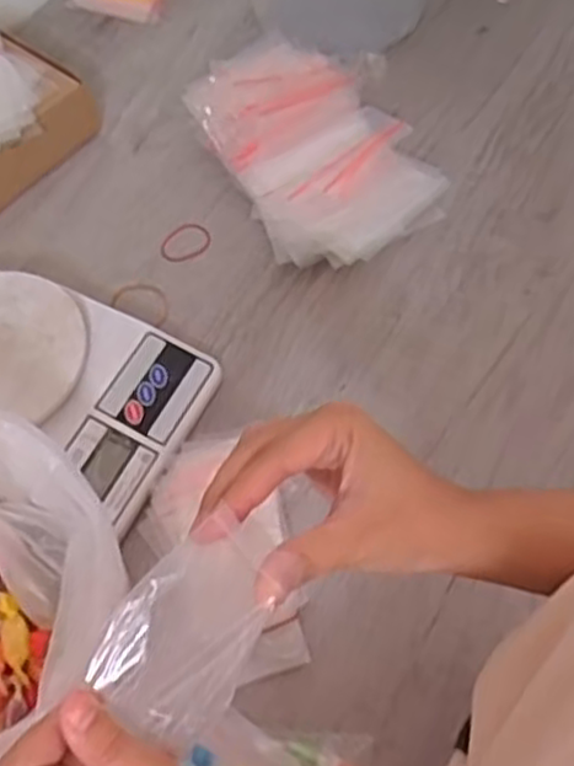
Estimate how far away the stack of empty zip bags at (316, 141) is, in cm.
64.3
